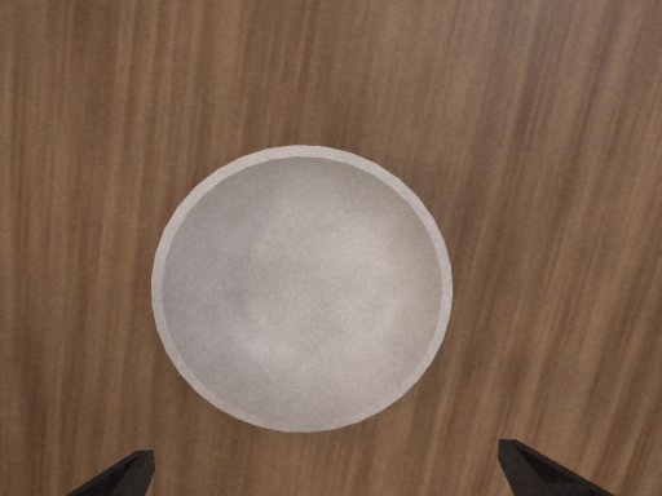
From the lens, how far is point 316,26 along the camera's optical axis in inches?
6.11

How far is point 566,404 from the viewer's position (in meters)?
0.19

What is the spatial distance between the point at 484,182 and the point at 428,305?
0.04 m

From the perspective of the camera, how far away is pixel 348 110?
0.16 meters

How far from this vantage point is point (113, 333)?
0.571 ft

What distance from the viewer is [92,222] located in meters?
0.17

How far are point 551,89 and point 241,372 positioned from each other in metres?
0.13

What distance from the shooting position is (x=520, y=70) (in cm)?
16.0

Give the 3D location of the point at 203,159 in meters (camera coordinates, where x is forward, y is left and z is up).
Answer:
(0.163, 0.039, 0.027)

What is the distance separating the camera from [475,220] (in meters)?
0.17

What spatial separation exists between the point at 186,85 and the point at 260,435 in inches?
4.62

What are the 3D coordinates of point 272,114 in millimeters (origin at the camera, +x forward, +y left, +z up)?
(160, 18, 40)

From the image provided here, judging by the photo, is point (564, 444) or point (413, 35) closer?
point (413, 35)

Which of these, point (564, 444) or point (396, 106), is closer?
point (396, 106)

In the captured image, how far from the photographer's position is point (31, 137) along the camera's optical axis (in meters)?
0.16

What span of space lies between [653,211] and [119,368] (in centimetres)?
18.1
